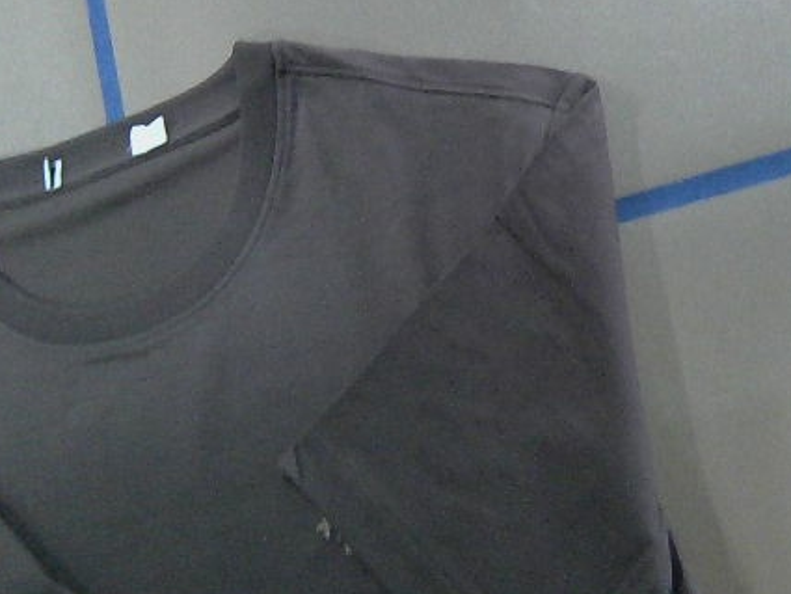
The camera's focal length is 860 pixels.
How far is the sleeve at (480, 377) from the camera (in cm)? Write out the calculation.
True size ≈ 12.1 cm
Edges: (339, 399), (631, 354)
Size in the image = √((631 − 339)² + (399 − 354)²) = 295 px
Depth = focal length × true size / size in the image = 860 × 12.1 / 295 = 35.3 cm
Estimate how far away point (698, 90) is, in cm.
33.2
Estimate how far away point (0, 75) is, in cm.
41.7
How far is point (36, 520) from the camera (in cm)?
38.2
